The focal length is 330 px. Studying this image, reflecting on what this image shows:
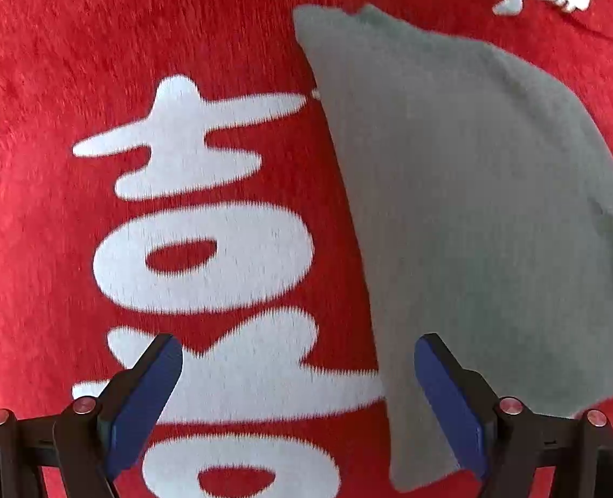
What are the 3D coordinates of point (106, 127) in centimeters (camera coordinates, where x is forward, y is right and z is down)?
(19.7, -14.6, -8.9)

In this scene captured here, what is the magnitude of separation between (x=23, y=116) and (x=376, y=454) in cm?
36.2

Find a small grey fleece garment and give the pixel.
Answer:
[483, 213]

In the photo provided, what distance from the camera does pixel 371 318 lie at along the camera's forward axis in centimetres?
16.9

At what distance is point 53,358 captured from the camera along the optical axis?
0.160m

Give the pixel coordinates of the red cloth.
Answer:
[78,40]

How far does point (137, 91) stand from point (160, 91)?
0.071 ft

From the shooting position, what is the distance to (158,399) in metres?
0.090

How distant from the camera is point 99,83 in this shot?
0.631ft

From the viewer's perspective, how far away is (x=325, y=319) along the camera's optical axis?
0.170 m

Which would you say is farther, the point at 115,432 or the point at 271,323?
the point at 271,323

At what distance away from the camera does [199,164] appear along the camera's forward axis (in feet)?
0.616

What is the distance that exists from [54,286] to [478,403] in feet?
0.771

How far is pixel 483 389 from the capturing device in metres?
0.078

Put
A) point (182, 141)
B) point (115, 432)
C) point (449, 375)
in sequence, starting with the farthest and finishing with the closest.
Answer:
point (182, 141) → point (449, 375) → point (115, 432)

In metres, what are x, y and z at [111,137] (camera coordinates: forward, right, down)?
(0.195, -0.138, -0.079)

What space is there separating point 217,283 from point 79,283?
0.095m

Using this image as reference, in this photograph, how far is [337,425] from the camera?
0.157 meters

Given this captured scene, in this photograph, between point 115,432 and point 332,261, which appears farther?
point 332,261
